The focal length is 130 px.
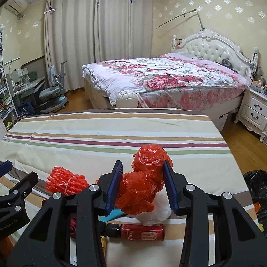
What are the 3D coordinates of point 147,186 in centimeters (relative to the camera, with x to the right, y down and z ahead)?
(1.1, 4.5, 9.9)

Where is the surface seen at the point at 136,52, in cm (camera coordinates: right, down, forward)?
(3.3, -195.4, 261.7)

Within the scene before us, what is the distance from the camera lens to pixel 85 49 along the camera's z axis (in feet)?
6.90

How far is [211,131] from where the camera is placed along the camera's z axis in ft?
0.92

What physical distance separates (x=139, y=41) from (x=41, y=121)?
3049 mm

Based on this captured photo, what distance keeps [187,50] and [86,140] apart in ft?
8.87

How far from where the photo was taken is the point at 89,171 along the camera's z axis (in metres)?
0.22

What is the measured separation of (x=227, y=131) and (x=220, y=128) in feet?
0.51

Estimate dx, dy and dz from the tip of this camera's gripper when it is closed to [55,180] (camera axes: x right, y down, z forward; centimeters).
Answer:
(-11.9, 2.9, 1.3)

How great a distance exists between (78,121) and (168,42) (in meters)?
3.16

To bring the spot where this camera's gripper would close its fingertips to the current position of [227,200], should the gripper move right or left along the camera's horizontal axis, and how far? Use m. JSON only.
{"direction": "right", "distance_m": 0.044}

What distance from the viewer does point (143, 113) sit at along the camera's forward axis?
36.6 centimetres

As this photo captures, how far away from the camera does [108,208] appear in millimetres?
65

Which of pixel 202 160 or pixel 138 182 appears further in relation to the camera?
pixel 202 160

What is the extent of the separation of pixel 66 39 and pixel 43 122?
2.56m

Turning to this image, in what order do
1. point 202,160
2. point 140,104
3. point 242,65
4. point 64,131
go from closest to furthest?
point 202,160 → point 64,131 → point 140,104 → point 242,65

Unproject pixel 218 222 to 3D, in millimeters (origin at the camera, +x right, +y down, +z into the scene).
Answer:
(49, 54, 48)

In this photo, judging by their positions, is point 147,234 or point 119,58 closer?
point 147,234

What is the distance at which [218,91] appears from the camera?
0.82 m

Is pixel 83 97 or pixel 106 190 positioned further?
pixel 83 97

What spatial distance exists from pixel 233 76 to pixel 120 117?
1.47 m

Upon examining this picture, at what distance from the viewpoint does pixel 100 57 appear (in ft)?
7.63

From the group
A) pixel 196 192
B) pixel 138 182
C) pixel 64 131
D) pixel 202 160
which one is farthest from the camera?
pixel 64 131

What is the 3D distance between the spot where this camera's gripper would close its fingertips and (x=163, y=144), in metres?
0.14

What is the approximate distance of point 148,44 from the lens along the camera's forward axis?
2.61 m

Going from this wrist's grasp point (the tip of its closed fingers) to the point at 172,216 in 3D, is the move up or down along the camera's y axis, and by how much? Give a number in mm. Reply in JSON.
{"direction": "down", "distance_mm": 82}

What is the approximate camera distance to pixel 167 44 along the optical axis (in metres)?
2.46
